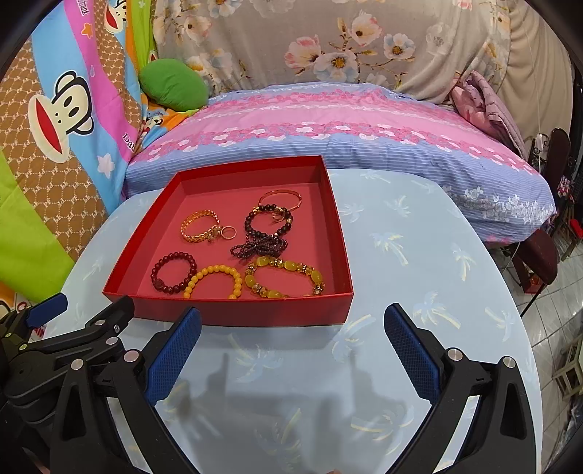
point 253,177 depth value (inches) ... 13
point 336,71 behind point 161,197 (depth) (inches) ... 22
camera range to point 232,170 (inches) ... 13
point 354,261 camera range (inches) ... 9
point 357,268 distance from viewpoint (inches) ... 9
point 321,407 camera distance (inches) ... 5
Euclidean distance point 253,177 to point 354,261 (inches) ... 8
